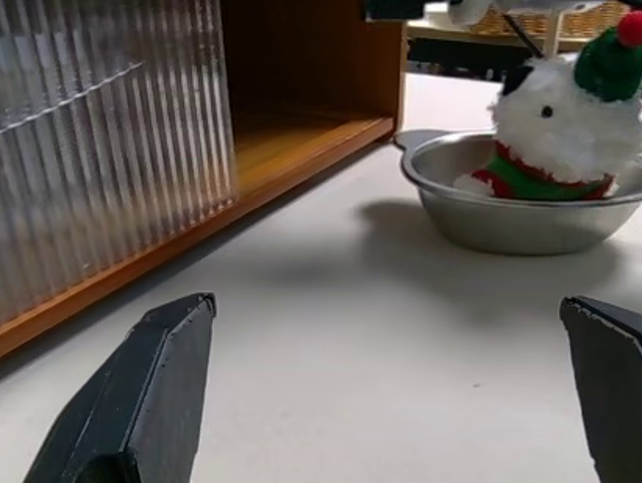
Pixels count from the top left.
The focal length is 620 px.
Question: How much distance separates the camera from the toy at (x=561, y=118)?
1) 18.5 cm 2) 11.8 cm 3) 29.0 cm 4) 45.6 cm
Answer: 3

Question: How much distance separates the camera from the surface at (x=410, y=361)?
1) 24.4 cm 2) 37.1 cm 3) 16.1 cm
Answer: 1

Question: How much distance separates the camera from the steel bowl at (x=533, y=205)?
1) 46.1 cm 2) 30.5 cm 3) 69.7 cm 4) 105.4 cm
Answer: 2

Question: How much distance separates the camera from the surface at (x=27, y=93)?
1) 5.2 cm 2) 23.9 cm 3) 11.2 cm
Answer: 2

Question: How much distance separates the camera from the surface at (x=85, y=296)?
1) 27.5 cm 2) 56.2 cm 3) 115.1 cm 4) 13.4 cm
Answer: 1

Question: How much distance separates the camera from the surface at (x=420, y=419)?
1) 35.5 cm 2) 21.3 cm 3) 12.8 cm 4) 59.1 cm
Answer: 2

